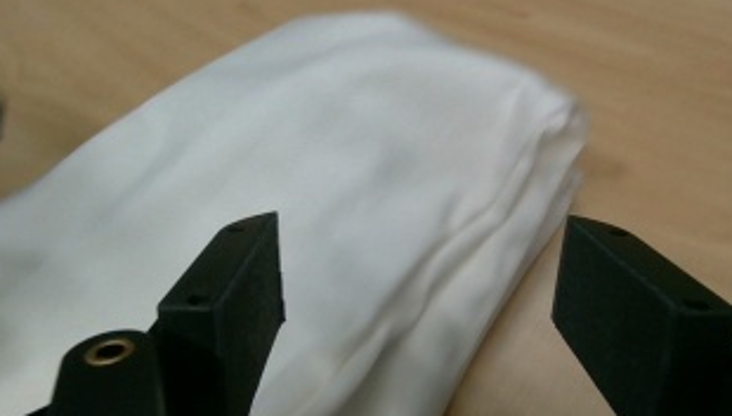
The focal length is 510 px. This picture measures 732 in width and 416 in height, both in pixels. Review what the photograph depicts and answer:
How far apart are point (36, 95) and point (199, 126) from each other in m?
0.146

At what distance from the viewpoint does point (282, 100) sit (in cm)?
18.2

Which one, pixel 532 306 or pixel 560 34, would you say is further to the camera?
pixel 560 34

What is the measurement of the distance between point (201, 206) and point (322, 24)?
3.44 inches

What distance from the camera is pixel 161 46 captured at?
0.276 m

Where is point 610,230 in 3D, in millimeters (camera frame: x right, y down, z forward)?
(44, 4, 91)

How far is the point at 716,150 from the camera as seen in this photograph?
175 millimetres

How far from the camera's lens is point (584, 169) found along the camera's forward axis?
0.180 m

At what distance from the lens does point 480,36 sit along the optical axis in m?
0.231

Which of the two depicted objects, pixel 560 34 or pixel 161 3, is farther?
pixel 161 3

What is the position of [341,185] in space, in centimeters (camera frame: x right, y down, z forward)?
(-0.8, -0.7, 16.3)

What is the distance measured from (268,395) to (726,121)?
0.180m

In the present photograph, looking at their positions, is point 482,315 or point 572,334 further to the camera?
point 482,315

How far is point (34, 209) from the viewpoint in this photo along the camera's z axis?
18.8cm

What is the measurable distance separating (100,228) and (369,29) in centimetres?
11.9

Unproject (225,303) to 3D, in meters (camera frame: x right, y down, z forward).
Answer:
(-0.019, 0.013, 0.070)

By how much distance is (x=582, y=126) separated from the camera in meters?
0.167

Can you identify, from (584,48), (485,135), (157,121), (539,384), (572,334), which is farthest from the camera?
(584,48)

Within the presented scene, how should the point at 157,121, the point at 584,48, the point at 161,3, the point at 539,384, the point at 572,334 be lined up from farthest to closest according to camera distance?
the point at 161,3 → the point at 584,48 → the point at 157,121 → the point at 539,384 → the point at 572,334

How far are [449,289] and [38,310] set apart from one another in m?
0.134

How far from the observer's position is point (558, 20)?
22.8cm

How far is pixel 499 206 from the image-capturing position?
0.155m

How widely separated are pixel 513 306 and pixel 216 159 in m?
0.110
